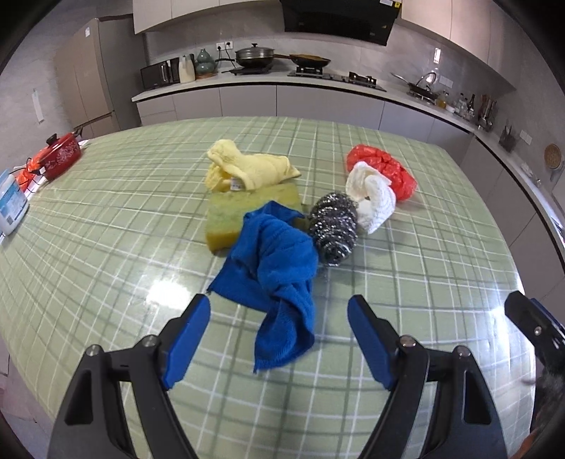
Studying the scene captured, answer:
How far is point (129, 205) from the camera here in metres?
0.26

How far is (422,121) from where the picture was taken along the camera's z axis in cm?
112.9

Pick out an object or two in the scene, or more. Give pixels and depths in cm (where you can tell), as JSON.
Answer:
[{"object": "red pot", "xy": [59, 155]}, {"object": "yellow-green sponge", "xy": [244, 211]}, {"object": "steel scourer", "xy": [334, 227], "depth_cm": 18.1}, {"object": "blue cloth", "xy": [278, 268], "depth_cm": 15.3}, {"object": "green checked table", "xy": [105, 247], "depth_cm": 21.0}, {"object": "white container", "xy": [11, 204]}]

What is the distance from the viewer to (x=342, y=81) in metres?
1.13

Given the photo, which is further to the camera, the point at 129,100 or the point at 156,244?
the point at 129,100

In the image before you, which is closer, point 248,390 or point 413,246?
point 248,390

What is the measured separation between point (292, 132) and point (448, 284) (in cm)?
36.7

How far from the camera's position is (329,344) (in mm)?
151

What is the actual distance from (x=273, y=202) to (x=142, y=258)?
0.15 m

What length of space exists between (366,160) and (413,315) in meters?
0.20

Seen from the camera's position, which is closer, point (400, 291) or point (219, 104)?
point (400, 291)

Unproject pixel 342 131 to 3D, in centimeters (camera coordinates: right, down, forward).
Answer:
(14.0, -22.8, 39.7)

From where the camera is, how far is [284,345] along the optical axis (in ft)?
0.45

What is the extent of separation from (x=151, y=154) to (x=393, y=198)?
0.42 meters

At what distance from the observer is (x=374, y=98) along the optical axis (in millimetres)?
1120

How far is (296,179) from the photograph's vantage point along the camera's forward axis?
28.3 cm

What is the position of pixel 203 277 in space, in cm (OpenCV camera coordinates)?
(-6.7, 3.4, 18.9)

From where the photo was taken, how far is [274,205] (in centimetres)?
20.1
